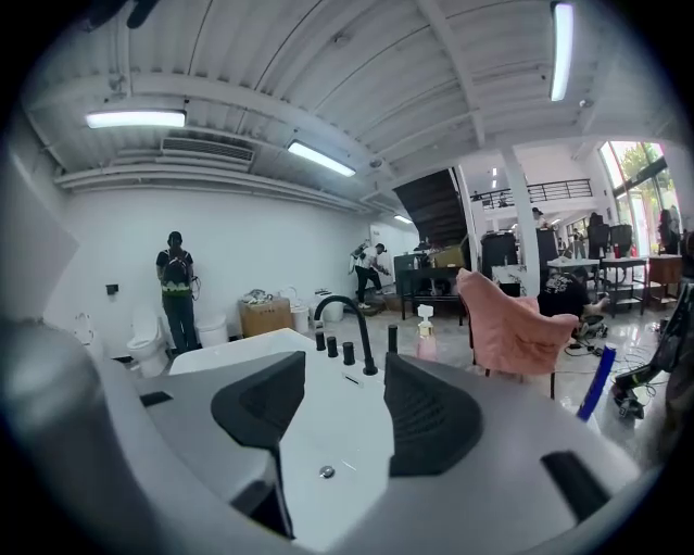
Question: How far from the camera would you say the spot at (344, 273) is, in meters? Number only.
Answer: 4.16

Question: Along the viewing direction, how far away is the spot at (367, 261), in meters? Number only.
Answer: 3.33

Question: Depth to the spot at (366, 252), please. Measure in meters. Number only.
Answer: 3.35

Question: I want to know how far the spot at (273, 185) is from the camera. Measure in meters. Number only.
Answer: 2.52

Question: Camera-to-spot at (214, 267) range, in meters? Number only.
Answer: 2.18

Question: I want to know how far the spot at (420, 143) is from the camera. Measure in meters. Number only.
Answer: 2.14

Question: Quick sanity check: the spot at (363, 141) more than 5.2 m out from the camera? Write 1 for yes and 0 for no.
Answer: 0

